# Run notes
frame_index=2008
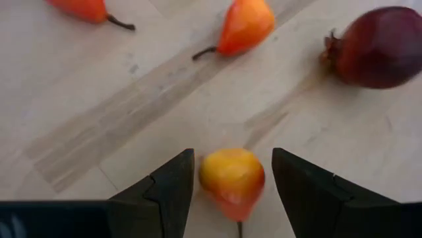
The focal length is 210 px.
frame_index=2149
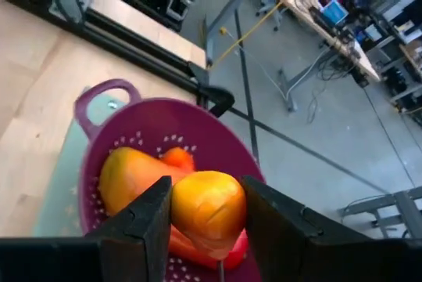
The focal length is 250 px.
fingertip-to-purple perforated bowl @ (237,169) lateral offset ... right 4.0 cm
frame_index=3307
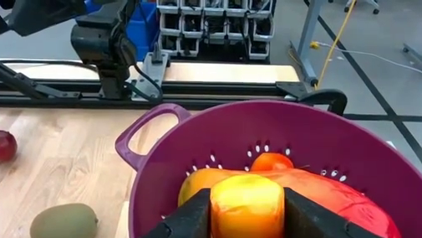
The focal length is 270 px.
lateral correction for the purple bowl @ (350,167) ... right
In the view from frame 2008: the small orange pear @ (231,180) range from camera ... 9.4 cm
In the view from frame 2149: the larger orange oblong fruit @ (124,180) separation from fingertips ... 7.2 cm
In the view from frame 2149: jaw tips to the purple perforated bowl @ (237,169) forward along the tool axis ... 10.5 cm
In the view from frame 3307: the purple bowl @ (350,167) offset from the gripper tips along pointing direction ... 6.4 cm
